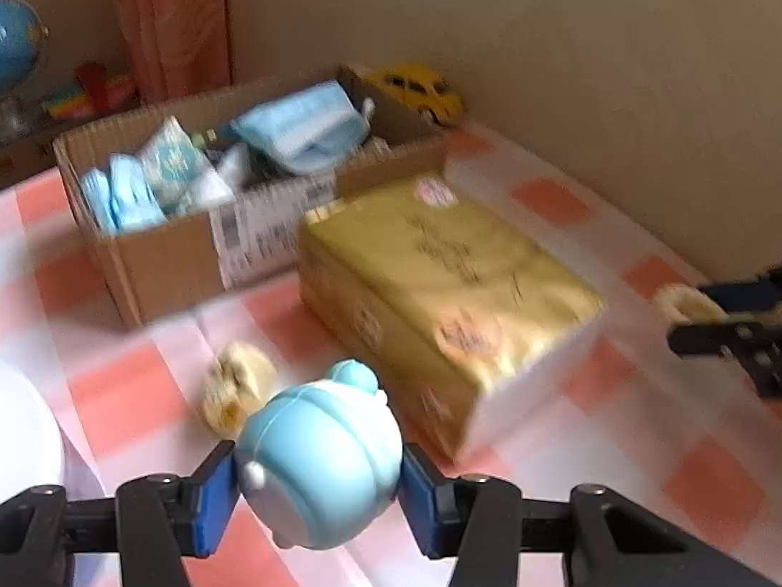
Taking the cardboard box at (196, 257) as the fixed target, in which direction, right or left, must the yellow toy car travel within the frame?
left
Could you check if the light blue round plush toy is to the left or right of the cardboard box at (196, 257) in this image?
right
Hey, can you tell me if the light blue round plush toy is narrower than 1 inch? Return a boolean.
false
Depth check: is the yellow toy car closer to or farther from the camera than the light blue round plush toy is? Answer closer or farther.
farther
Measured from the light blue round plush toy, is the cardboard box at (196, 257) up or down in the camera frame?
up
